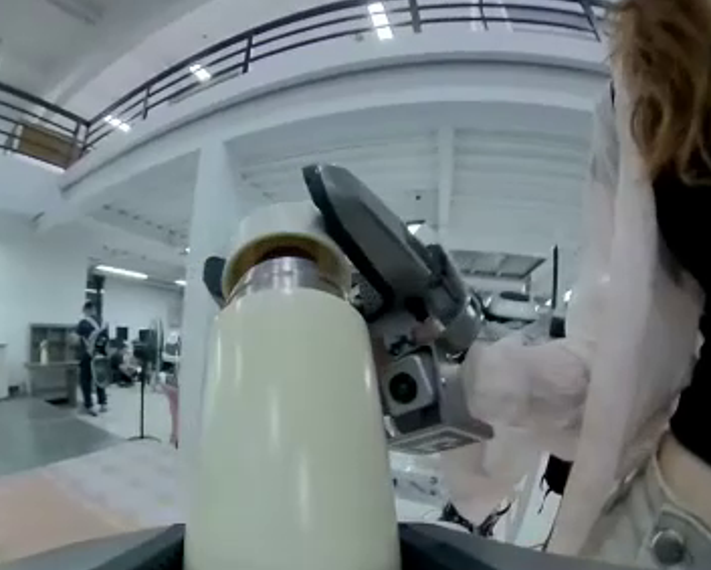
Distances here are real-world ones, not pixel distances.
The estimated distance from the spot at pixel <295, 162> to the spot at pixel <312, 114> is 95 cm.
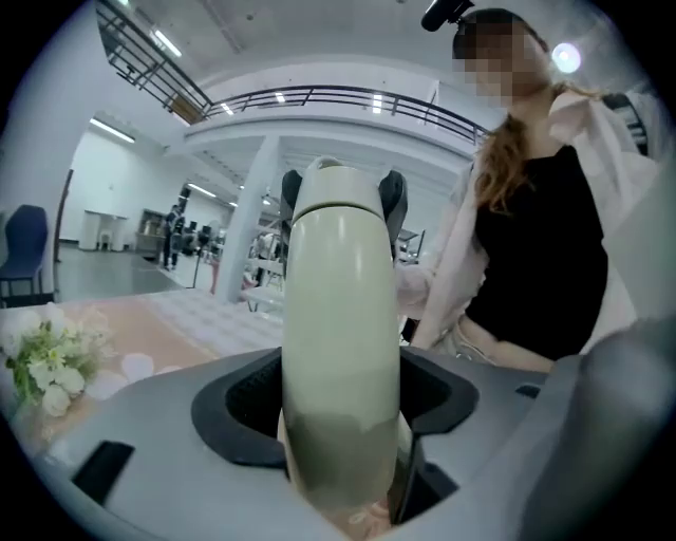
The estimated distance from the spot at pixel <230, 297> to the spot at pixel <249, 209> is 109 cm.
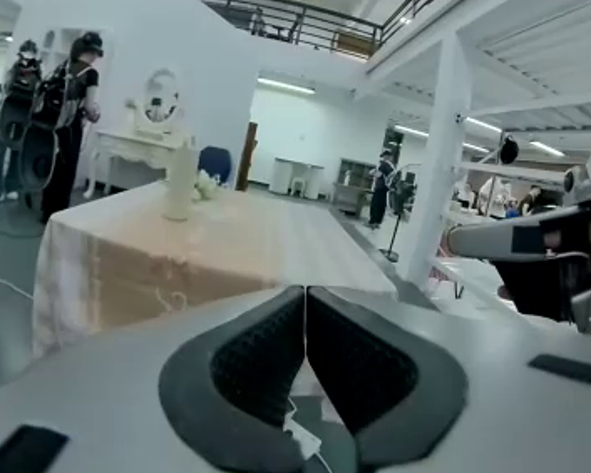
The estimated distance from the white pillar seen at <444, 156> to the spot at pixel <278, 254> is 194 cm.
